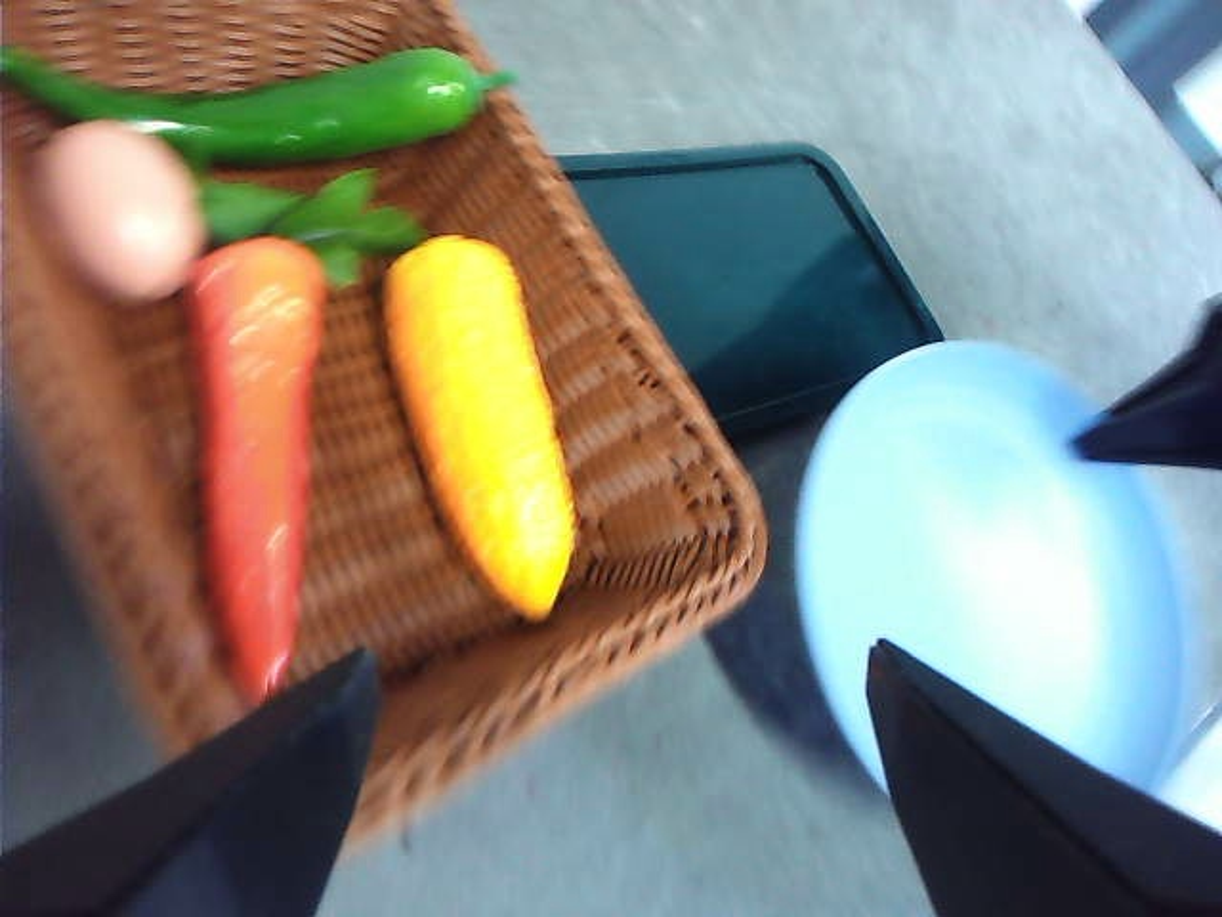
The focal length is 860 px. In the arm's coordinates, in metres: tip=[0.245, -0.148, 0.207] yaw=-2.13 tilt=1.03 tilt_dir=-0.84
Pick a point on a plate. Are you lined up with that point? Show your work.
Plate: at (991, 556)
Going straight down, the gripper lands at: (378, 882)
Error right in the picture ≈ 0.236 m
Error up in the picture ≈ 0.137 m
Picture right, in the arm's axes = (cos(yaw), sin(yaw)) = (cos(-2.13), sin(-2.13)) = (-0.531, -0.848)
Picture up, in the arm's axes = (-sin(yaw), cos(yaw)) = (0.848, -0.531)
Move = error right * picture right + error up * picture up = 0.236 * (-0.531, -0.848) + 0.137 * (0.848, -0.531) = (-0.009, -0.273) m
Goal = tip + move = (0.245, -0.148) + (-0.009, -0.273) = (0.236, -0.421) m
Distance to move = sqrt((-0.009)^2 + (-0.273)^2) = 0.273 m
Lined up (within 0.02 m)? 0.273 >= 0.02, so no
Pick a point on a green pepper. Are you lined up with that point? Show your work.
Green pepper: at (287, 111)
Going straight down, the gripper lands at: (378, 882)
Error right in the picture ≈ -0.085 m
Error up in the picture ≈ 0.245 m
Picture right, in the arm's axes = (cos(yaw), sin(yaw)) = (cos(-2.13), sin(-2.13)) = (-0.531, -0.848)
Picture up, in the arm's axes = (-sin(yaw), cos(yaw)) = (0.848, -0.531)
Move = error right * picture right + error up * picture up = -0.085 * (-0.531, -0.848) + 0.245 * (0.848, -0.531) = (0.253, -0.058) m
Goal = tip + move = (0.245, -0.148) + (0.253, -0.058) = (0.498, -0.206) m
Distance to move = sqrt(0.253^2 + (-0.058)^2) = 0.260 m
Lined up (within 0.02 m)? 0.260 >= 0.02, so no
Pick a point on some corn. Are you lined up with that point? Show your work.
Corn: at (478, 442)
Going straight down, the gripper lands at: (378, 882)
Error right in the picture ≈ 0.000 m
Error up in the picture ≈ 0.122 m
Picture right, in the arm's axes = (cos(yaw), sin(yaw)) = (cos(-2.13), sin(-2.13)) = (-0.531, -0.848)
Picture up, in the arm's axes = (-sin(yaw), cos(yaw)) = (0.848, -0.531)
Move = error right * picture right + error up * picture up = 0.000 * (-0.531, -0.848) + 0.122 * (0.848, -0.531) = (0.103, -0.065) m
Goal = tip + move = (0.245, -0.148) + (0.103, -0.065) = (0.348, -0.213) m
Distance to move = sqrt(0.103^2 + (-0.065)^2) = 0.122 m
Lined up (within 0.02 m)? 0.122 >= 0.02, so no
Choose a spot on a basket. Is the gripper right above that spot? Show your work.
Basket: at (657, 478)
Going straight down, the gripper lands at: (378, 882)
Error right in the picture ≈ 0.070 m
Error up in the picture ≈ 0.133 m
Picture right, in the arm's axes = (cos(yaw), sin(yaw)) = (cos(-2.13), sin(-2.13)) = (-0.531, -0.848)
Picture up, in the arm's axes = (-sin(yaw), cos(yaw)) = (0.848, -0.531)
Move = error right * picture right + error up * picture up = 0.070 * (-0.531, -0.848) + 0.133 * (0.848, -0.531) = (0.076, -0.130) m
Goal = tip + move = (0.245, -0.148) + (0.076, -0.130) = (0.321, -0.278) m
Distance to move = sqrt(0.076^2 + (-0.130)^2) = 0.151 m
Lined up (within 0.02 m)? 0.151 >= 0.02, so no
